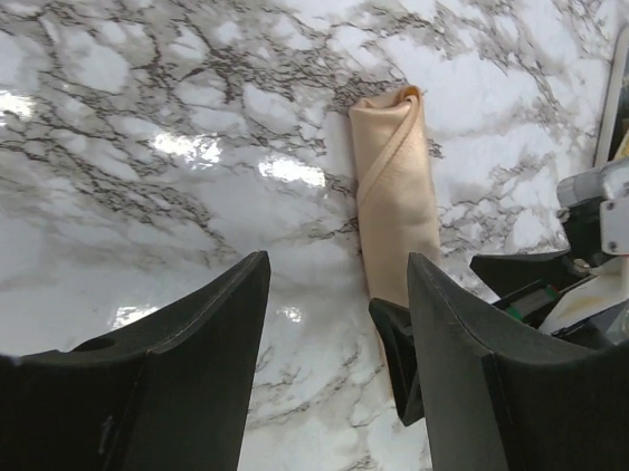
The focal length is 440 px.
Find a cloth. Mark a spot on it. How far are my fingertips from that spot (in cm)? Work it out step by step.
Where the fingertips would meet: at (337, 263), depth ≈ 14.9 cm
Cloth: at (396, 192), depth ≈ 28.9 cm
Forward = object depth − fingertip depth = 28.9 − 14.9 = 14.0 cm
Right of the fingertips ≈ 3.3 cm
Down from the fingertips ≈ -2.9 cm
Distance = √(forward² + right² + down²) = √(14.0² + 3.3² + (-2.9)²) = 14.7 cm
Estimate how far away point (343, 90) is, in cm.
29.9
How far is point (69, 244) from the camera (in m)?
0.206
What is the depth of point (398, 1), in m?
0.320
